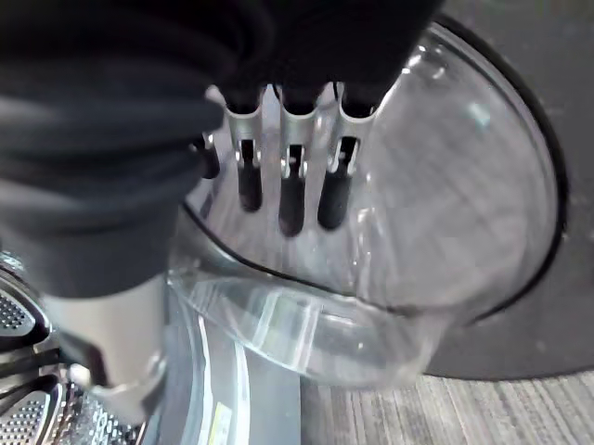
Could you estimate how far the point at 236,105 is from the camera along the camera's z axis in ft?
0.42

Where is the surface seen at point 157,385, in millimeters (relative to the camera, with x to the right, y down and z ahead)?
(-42, 47, 93)

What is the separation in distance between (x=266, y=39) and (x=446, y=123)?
245 mm

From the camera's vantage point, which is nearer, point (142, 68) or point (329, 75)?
point (142, 68)

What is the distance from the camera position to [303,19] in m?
0.06

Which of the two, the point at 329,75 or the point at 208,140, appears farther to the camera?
the point at 208,140

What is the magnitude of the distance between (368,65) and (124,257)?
7.7 centimetres

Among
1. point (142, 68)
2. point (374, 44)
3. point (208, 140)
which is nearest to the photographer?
point (142, 68)

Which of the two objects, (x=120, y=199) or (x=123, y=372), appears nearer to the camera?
(x=120, y=199)

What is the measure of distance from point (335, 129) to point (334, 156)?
14mm

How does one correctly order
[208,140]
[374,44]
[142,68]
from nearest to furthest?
[142,68] < [374,44] < [208,140]

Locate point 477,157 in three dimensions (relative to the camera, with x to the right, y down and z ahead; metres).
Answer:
(0.160, -0.070, 0.249)

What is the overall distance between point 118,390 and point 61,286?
0.04 metres

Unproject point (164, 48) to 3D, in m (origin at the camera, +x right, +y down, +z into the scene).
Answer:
(-0.021, -0.033, 0.050)

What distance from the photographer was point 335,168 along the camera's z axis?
146mm

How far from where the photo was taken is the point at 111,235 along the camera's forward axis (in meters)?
0.06

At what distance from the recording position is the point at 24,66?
42 mm

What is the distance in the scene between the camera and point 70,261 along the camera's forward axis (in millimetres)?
60

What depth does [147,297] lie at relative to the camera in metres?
0.07

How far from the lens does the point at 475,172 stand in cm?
25.3

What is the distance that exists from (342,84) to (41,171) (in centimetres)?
8.9

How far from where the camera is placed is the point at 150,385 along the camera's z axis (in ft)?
0.30

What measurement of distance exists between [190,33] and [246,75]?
0.079 feet
